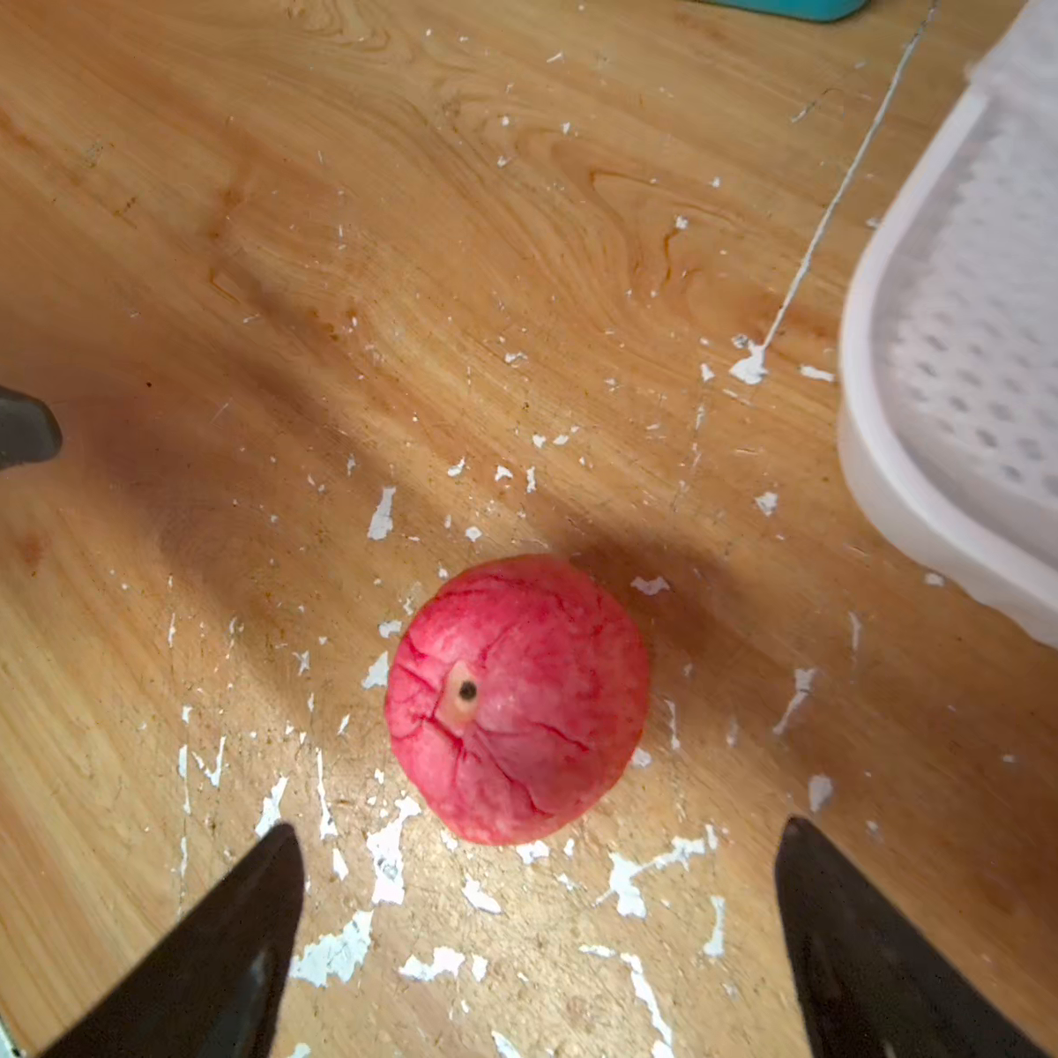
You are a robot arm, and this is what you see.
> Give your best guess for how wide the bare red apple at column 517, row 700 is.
That'd be about 6.5 cm.
